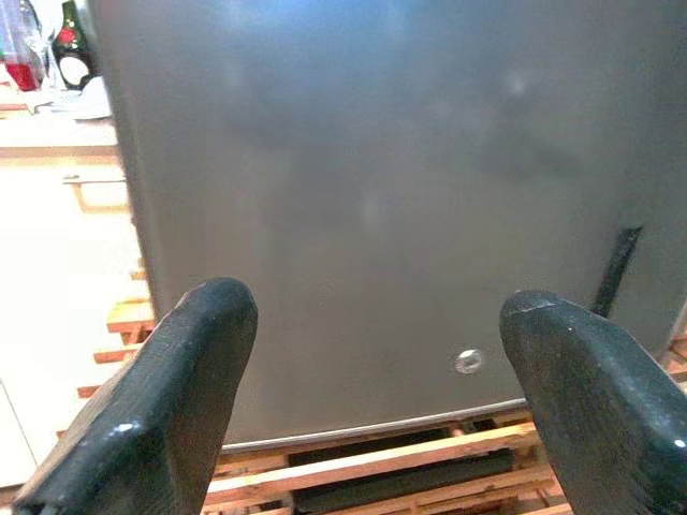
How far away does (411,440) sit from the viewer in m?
0.345

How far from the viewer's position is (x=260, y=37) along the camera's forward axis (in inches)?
7.69

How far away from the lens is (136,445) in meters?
0.055

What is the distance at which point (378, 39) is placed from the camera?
0.667ft

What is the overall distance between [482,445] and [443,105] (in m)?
0.244

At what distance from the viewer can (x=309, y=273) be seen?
251 millimetres

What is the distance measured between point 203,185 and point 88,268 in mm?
617

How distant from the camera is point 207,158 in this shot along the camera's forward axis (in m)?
0.215

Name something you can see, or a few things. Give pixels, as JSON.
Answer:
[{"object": "small round lock", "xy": [468, 363]}]

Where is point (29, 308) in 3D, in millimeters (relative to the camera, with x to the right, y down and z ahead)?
(-535, 88, 732)

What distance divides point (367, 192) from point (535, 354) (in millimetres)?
159

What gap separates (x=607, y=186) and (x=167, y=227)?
0.823 feet

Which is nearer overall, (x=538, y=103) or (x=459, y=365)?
(x=538, y=103)

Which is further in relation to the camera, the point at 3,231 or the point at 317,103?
the point at 3,231

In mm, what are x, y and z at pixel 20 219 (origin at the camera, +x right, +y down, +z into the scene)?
(-501, -57, 668)

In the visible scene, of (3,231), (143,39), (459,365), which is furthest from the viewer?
(3,231)

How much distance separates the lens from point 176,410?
6.1 cm

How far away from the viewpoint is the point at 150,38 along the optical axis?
191mm
